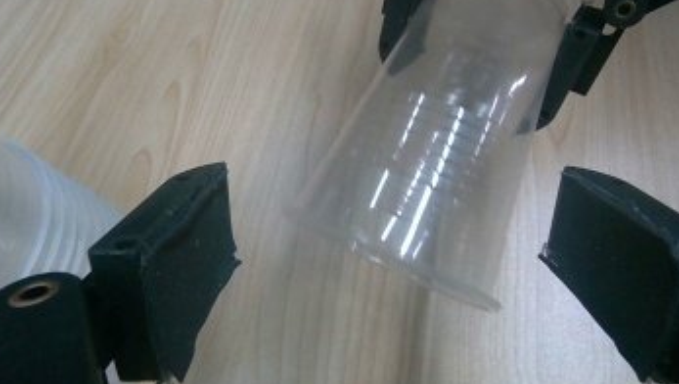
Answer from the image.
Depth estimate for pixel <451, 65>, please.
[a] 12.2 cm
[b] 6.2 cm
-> [a]
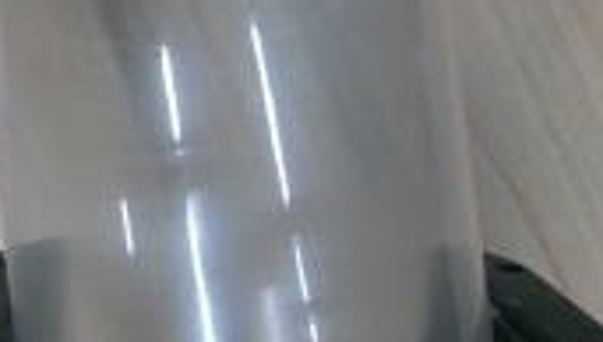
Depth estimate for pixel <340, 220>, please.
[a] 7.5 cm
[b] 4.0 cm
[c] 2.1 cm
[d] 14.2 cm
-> [a]
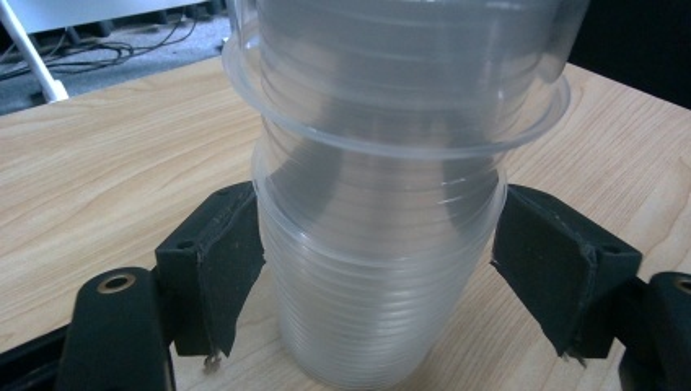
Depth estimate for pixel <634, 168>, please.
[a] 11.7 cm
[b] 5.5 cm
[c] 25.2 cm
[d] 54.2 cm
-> [c]
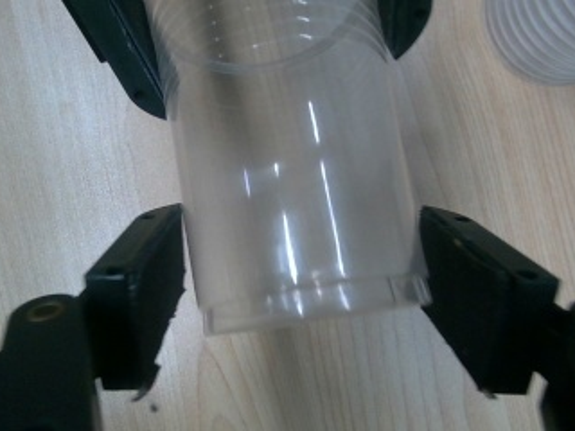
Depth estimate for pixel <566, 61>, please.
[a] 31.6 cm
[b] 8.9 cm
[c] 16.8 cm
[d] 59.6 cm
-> [c]
